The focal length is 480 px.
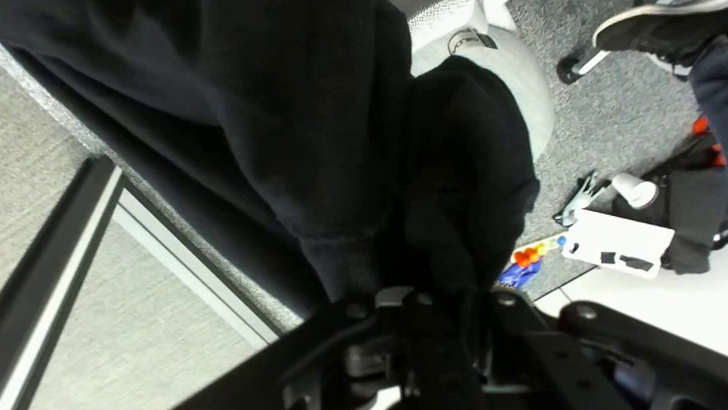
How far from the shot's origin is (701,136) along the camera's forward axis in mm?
1664

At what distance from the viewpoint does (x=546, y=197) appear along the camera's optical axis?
1.676m

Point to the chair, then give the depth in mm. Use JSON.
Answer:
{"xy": [516, 73], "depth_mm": 866}

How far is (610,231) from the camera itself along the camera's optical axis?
5.404 feet

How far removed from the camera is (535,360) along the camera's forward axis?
9.6 cm

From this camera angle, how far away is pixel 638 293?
5.531 feet

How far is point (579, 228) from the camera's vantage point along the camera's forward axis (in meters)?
1.728

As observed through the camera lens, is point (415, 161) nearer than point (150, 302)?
Yes

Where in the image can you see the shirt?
(295, 106)

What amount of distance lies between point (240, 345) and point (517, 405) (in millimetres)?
1719

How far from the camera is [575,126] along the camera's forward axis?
150.9 cm

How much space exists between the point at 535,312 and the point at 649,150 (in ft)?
5.746

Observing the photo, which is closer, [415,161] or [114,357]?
[415,161]

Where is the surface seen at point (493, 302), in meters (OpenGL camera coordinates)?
(0.034, -0.026, -0.128)

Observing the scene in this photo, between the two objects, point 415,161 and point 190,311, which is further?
point 190,311

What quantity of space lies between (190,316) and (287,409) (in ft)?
5.313

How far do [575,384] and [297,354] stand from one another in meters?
0.055

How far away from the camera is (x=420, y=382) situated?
0.089m

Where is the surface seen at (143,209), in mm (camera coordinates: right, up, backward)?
(-616, -13, -1330)
